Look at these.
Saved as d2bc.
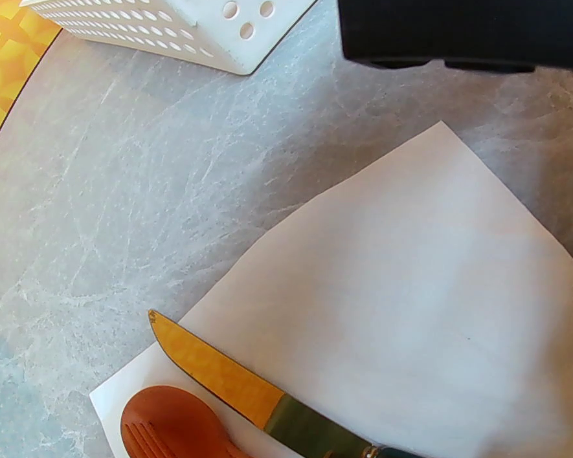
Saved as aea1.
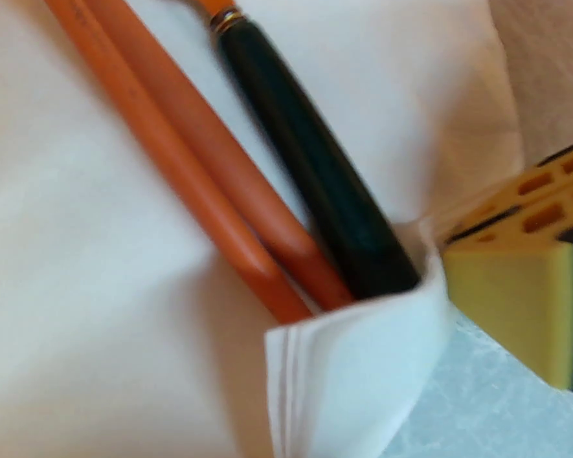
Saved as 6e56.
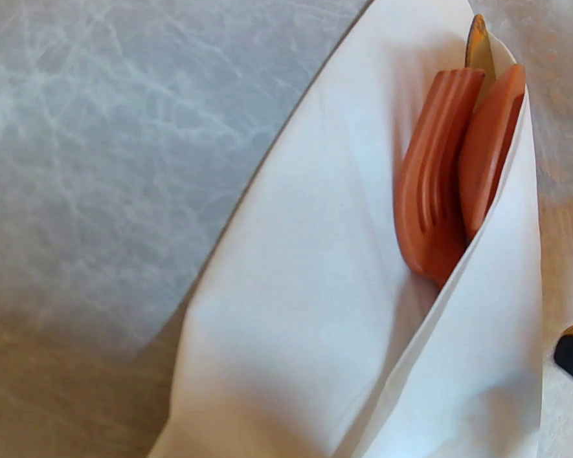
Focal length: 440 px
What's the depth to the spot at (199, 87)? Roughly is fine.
65 mm
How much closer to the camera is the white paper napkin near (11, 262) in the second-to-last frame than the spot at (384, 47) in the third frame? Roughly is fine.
23 mm
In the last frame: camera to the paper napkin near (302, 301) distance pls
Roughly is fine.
78 mm
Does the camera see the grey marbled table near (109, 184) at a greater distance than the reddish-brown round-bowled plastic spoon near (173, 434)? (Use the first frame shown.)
Yes
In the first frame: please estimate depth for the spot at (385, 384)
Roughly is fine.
126 mm
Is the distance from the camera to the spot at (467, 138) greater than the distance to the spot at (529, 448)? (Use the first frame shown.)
Yes
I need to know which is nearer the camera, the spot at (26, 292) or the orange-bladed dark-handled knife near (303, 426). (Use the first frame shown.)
The orange-bladed dark-handled knife near (303, 426)
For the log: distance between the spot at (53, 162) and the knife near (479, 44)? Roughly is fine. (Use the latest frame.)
112 mm
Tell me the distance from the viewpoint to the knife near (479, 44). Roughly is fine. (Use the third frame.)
108 mm
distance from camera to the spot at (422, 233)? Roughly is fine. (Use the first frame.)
138 mm
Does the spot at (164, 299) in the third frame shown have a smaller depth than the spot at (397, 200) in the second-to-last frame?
Yes
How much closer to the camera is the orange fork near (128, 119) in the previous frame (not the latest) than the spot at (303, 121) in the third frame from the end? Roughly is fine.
106 mm
